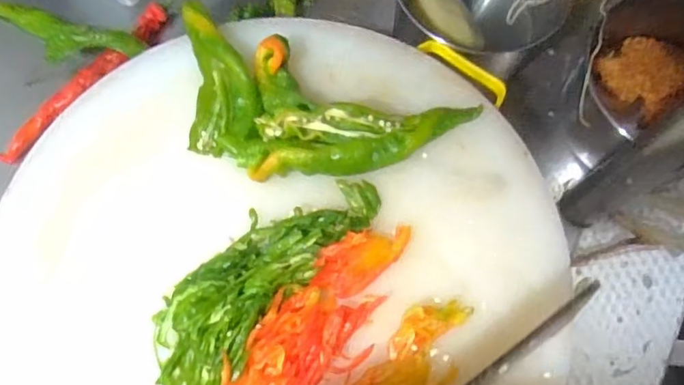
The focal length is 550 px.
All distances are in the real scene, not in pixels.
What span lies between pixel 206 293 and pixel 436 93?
9.04 inches

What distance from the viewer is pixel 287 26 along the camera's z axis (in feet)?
1.509

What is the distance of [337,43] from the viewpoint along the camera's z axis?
17.79 inches

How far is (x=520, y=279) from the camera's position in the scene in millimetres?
383

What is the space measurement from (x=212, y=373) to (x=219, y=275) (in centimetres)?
6.5

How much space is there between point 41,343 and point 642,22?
1.924ft

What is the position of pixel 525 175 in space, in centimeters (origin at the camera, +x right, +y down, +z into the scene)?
(13.7, -1.2, 40.8)

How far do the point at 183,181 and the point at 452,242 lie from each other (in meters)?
0.220

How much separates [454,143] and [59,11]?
51.3 cm

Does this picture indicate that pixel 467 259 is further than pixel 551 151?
No

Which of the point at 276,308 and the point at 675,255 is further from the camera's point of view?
the point at 675,255

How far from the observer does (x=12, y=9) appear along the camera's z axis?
0.585 m

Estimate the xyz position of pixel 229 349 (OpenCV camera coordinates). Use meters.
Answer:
(-0.074, 0.103, 0.360)

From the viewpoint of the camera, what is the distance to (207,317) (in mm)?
363

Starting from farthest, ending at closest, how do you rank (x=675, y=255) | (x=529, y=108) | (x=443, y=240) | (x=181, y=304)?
(x=529, y=108) > (x=675, y=255) > (x=443, y=240) > (x=181, y=304)

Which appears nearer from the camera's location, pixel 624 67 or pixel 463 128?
pixel 463 128

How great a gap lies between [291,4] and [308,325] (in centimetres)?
35.2

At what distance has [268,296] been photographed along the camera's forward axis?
372 millimetres

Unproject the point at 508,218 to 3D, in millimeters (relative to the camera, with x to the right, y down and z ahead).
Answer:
(121, 19, 399)

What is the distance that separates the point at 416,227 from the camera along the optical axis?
403mm

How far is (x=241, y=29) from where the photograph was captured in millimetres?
448

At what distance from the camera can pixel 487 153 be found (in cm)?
41.6

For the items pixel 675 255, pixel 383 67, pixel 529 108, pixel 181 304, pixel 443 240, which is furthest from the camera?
pixel 529 108
